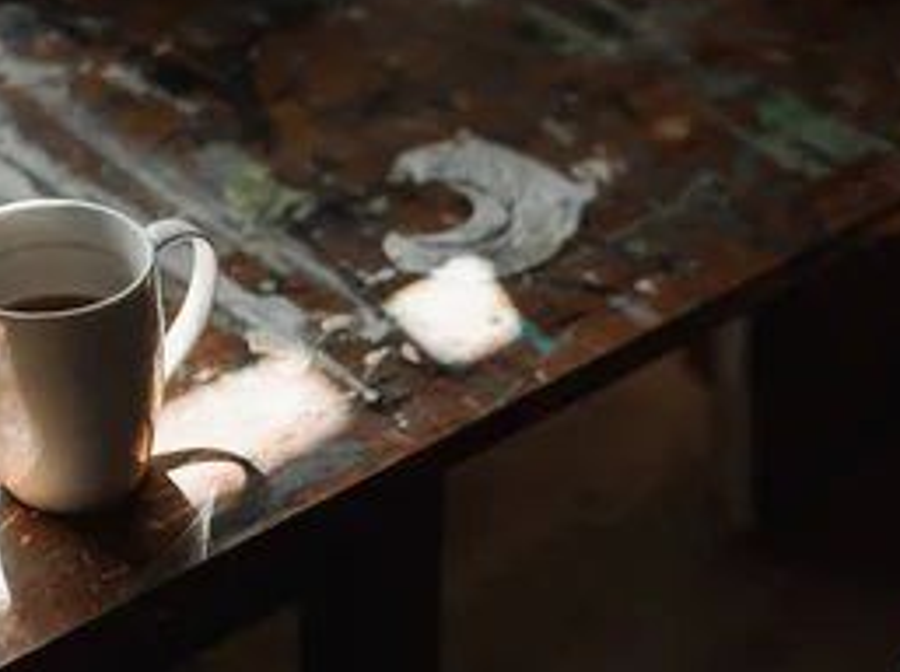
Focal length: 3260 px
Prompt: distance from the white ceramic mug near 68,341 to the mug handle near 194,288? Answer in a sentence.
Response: I get 0.09 metres.

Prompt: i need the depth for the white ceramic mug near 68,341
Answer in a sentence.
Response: Its depth is about 1.16 metres.

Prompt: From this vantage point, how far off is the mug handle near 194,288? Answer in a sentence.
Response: The depth is 1.24 metres.

